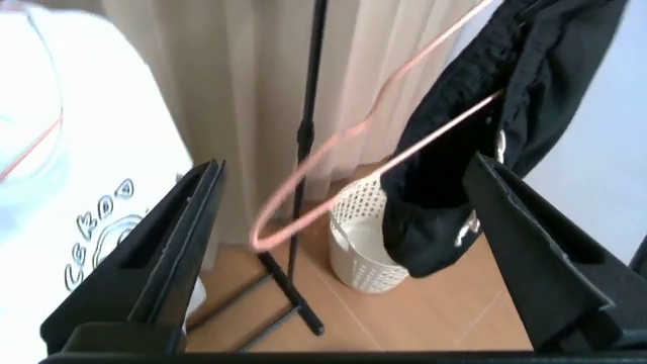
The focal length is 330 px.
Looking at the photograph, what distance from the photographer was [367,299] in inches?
51.39

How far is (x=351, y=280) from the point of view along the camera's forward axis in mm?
1249

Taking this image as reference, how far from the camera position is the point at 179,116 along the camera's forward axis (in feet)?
2.624

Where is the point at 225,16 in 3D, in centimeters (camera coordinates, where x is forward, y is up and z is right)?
(64.6, 32.1, -18.5)

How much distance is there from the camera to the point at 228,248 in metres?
1.343

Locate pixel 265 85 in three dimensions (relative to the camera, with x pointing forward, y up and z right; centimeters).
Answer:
(84.0, 24.2, -14.1)

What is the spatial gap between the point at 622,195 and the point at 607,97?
363mm

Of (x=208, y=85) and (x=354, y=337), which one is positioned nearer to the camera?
(x=208, y=85)

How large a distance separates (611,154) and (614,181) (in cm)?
10.7

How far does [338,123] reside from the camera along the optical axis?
117.1cm

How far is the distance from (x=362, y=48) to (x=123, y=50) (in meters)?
0.673

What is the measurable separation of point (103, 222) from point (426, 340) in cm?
116.2

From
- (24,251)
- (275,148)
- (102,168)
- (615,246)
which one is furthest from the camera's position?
(615,246)

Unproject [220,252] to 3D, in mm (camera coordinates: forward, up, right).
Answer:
(1324, -283, -399)

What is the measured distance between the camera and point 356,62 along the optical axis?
3.282ft

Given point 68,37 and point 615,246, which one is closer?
point 68,37

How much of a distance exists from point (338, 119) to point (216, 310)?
796 mm

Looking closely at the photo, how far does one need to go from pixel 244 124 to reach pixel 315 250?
2.370 feet

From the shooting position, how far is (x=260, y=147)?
1.013 metres

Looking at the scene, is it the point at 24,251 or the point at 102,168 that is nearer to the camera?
the point at 24,251

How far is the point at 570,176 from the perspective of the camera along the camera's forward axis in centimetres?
126.4

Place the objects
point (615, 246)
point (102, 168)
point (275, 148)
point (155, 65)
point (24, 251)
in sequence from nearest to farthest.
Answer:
1. point (24, 251)
2. point (102, 168)
3. point (155, 65)
4. point (275, 148)
5. point (615, 246)

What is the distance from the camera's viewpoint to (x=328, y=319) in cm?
123.8
